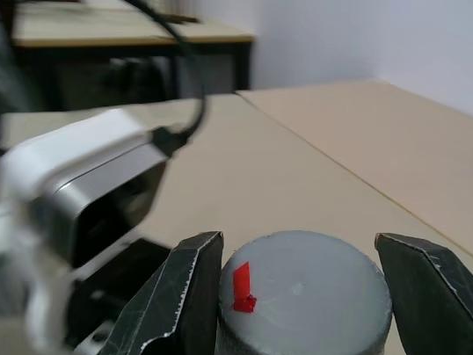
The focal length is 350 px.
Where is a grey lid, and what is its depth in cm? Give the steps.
Pixel: (299, 304)
Opposite edges: (221, 308), (390, 308)
Span in the image = 390 - 221 = 169 px
True span ≈ 4.1 cm
Depth = focal length * true span / span in the image = 350 * 4.1 / 169 = 8.5 cm
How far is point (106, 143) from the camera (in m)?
0.115
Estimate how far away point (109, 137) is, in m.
0.117
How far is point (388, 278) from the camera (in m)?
0.098
